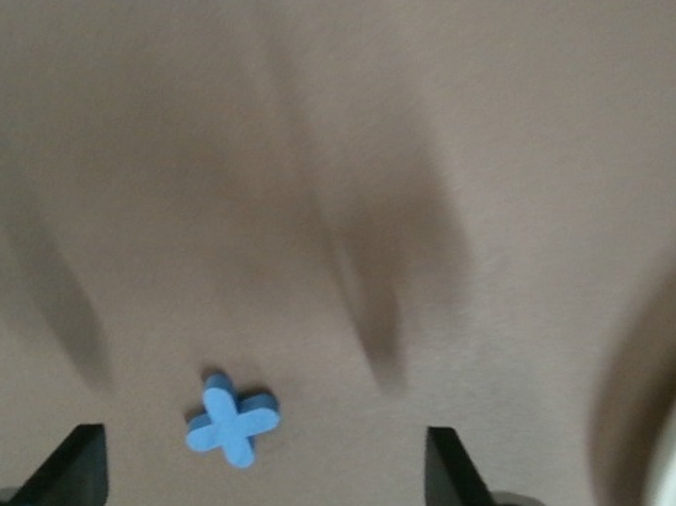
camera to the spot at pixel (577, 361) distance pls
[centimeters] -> 17.7
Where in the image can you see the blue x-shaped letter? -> (233, 423)
